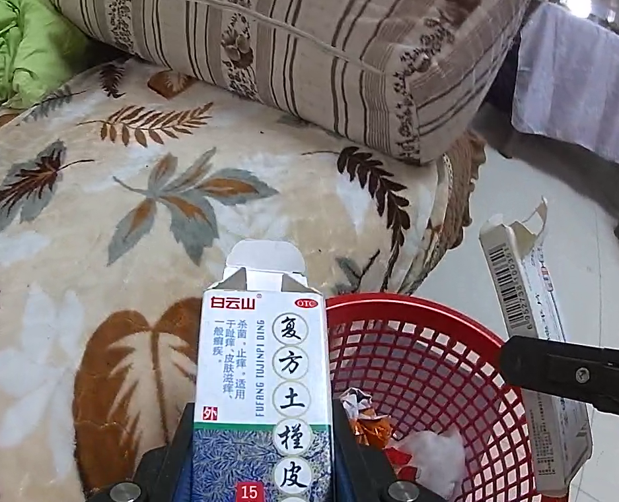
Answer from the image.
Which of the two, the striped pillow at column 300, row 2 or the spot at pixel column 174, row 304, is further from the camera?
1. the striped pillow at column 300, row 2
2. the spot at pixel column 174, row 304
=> 1
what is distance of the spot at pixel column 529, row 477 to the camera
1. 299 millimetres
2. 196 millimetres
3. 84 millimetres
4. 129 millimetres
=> 2
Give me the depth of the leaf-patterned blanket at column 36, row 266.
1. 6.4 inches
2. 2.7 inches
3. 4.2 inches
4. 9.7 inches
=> 4
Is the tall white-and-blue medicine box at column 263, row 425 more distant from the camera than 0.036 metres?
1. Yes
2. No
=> 1
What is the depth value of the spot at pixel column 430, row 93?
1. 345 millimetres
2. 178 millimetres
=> 1
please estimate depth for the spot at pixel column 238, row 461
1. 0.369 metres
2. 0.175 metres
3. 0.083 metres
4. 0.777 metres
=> 3
